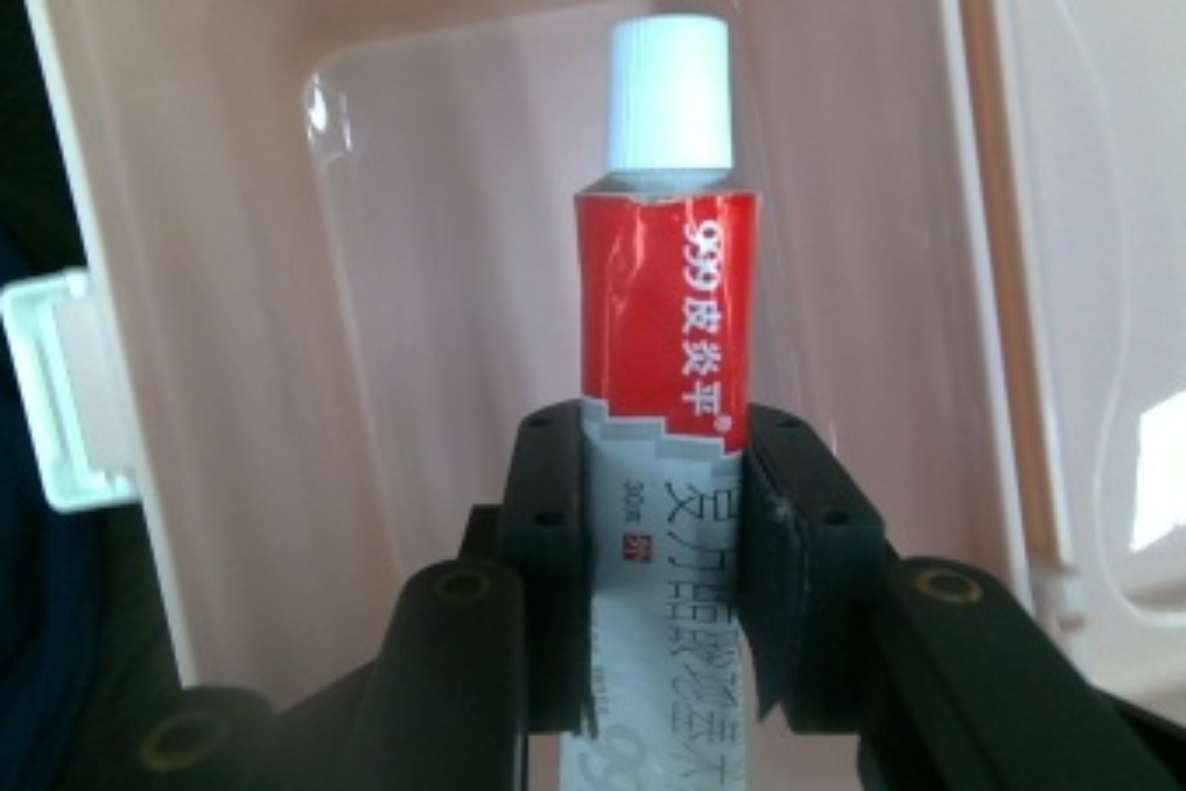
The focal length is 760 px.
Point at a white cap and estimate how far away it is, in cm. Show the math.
Location: (669, 47)
Edges: (610, 92), (729, 92)
Size in pixels = 729 - 610 = 119 px
Actual size ≈ 1.4 cm
Distance from the camera = focal length × actual size / size in pixels = 760 × 1.4 / 119 = 8.9 cm
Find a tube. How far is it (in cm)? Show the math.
Location: (666, 218)
Edges: (586, 426), (743, 429)
Size in pixels = √((743 - 586)² + (429 - 426)²) = 157 px
Actual size ≈ 1.8 cm
Distance from the camera = focal length × actual size / size in pixels = 760 × 1.8 / 157 = 8.7 cm
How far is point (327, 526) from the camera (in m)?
0.224
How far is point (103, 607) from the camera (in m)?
0.316
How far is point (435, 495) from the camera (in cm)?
26.5
